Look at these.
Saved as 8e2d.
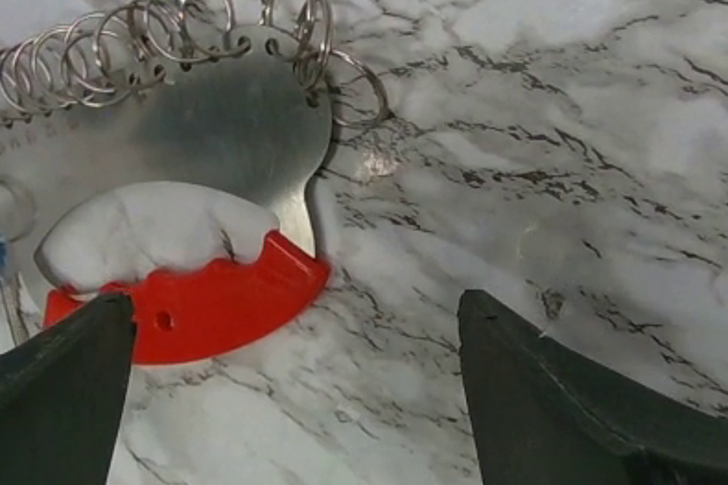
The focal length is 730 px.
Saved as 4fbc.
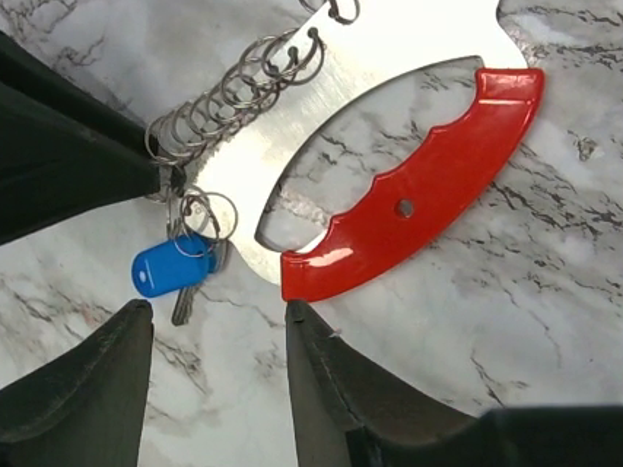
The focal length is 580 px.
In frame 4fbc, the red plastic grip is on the right.
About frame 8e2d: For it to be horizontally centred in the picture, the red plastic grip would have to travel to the right.
